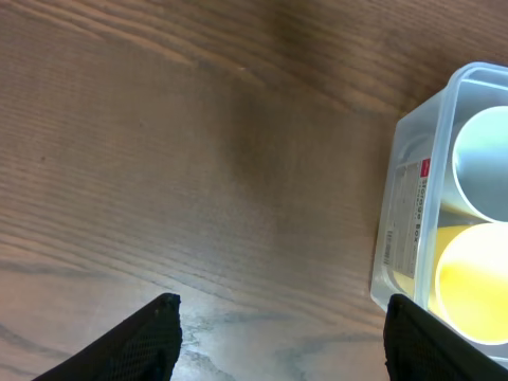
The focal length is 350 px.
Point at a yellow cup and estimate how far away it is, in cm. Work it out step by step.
Position in the image: (490, 276)
Endpoints: (482, 343), (496, 225)
Size in the image = √((496 − 482)² + (343 − 225)²) = 119 px
Physical size ≈ 7.2 cm
Depth = focal length × physical size / size in the image = 350 × 7.2 / 119 = 21.2 cm
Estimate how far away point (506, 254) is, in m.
0.218
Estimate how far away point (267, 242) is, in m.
0.286
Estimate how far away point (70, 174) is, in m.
0.267
